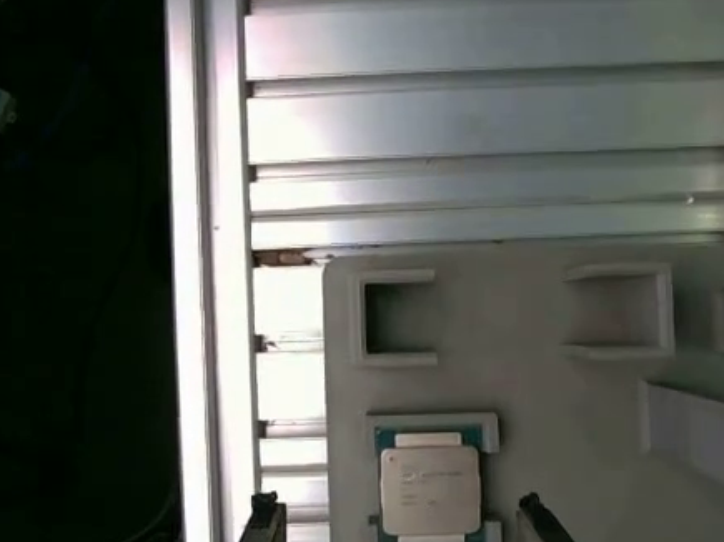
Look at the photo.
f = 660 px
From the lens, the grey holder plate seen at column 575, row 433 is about twelve inches away.
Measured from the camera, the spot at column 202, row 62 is twelve inches away.
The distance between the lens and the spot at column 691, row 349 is twelve inches.
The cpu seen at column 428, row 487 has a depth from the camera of eleven inches.
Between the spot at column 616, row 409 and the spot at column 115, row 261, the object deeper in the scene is the spot at column 115, row 261.
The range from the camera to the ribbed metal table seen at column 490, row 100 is twelve inches.
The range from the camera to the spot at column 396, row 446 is eleven inches.
